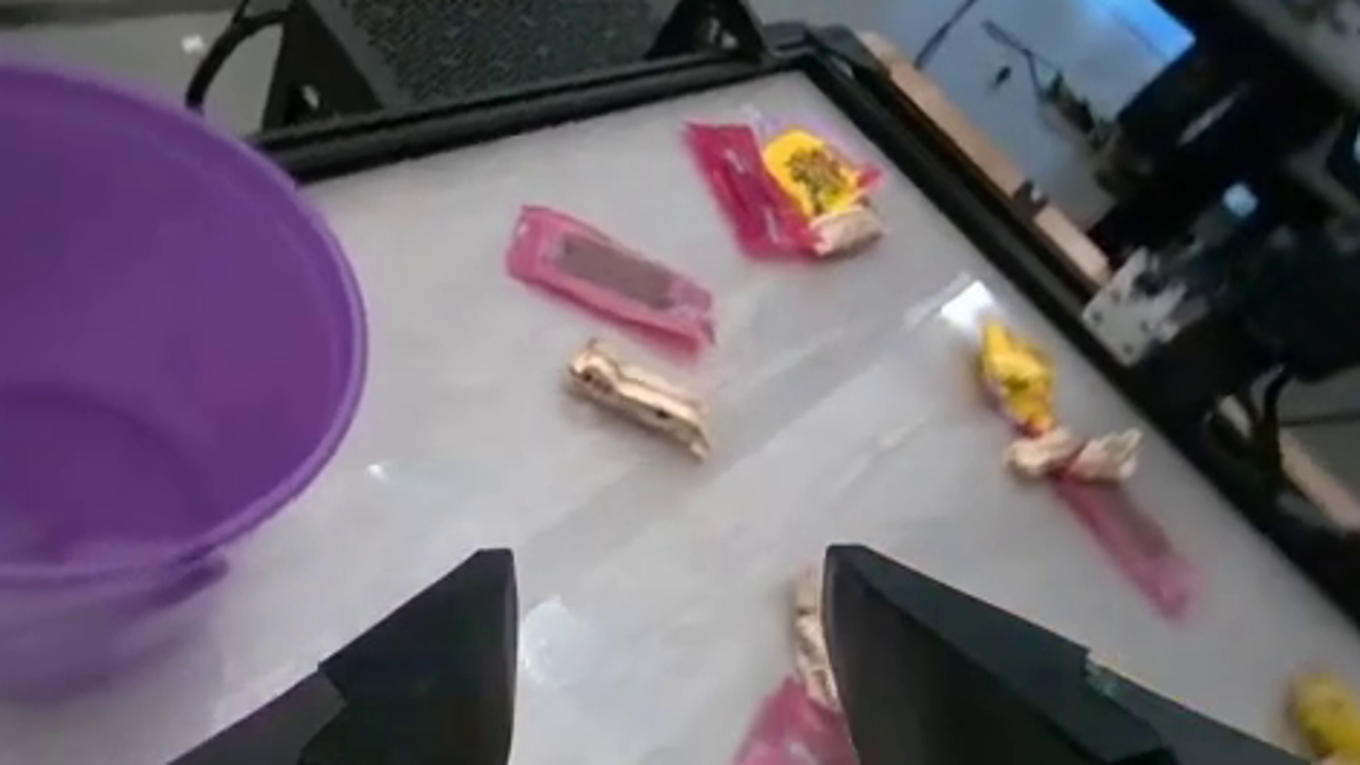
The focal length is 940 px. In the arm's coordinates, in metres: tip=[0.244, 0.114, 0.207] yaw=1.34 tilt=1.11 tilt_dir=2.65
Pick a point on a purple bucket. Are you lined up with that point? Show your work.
Purple bucket: pixel (10, 318)
Where the gripper would land, going straight down: below the image
Gap right in the image ≈ -0.117 m
Gap up in the image ≈ 0.152 m
Image right, in the arm's axes = (cos(yaw), sin(yaw)) = (cos(1.34), sin(1.34)) = (0.229, 0.973)
Image up, in the arm's axes = (-sin(yaw), cos(yaw)) = (-0.973, 0.229)
Move = gap right · image right + gap up · image up = -0.117 · (0.229, 0.973) + 0.152 · (-0.973, 0.229) = (-0.175, -0.079) m
New position = tip + move = (0.244, 0.114) + (-0.175, -0.079) = (0.069, 0.035) m
Distance to move = √((-0.175)² + (-0.079)²) = 0.192 m
Lined up (within 0.02 m)? 0.192 ≥ 0.02, so no
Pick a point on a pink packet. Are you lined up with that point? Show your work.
Pink packet: pixel (567, 258)
Where the gripper would land, going straight down: below the image
Gap right in the image ≈ 0.080 m
Gap up in the image ≈ 0.314 m
Image right, in the arm's axes = (cos(yaw), sin(yaw)) = (cos(1.34), sin(1.34)) = (0.229, 0.973)
Image up, in the arm's axes = (-sin(yaw), cos(yaw)) = (-0.973, 0.229)
Move = gap right · image right + gap up · image up = 0.080 · (0.229, 0.973) + 0.314 · (-0.973, 0.229) = (-0.287, 0.150) m
New position = tip + move = (0.244, 0.114) + (-0.287, 0.150) = (-0.043, 0.264) m
Distance to move = √((-0.287)² + 0.150²) = 0.324 m
Lined up (within 0.02 m)? 0.324 ≥ 0.02, so no
